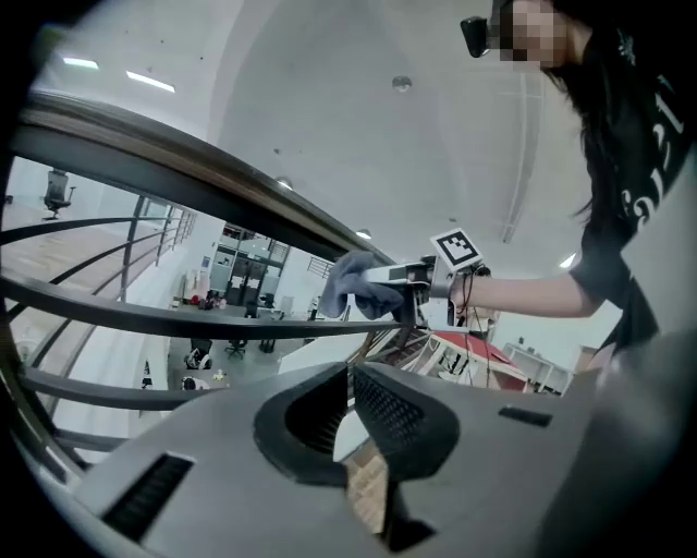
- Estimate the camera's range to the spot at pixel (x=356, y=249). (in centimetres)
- 41.9 cm.
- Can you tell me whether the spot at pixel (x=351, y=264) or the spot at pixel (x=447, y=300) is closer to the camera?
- The spot at pixel (x=447, y=300).
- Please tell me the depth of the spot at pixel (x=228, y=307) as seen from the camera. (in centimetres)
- 730.1 cm.
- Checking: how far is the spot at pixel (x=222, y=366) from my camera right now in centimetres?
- 378.8 cm.
